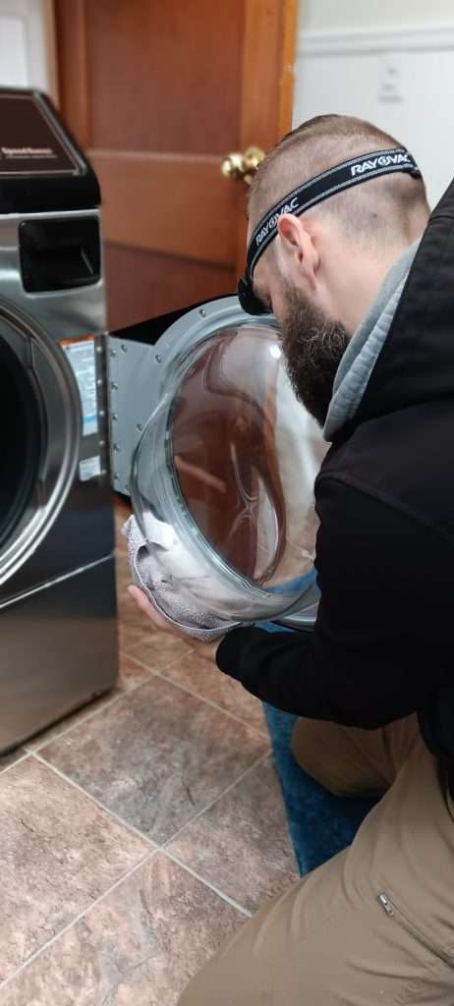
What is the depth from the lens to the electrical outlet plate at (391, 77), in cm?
157.4
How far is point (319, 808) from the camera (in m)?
1.23
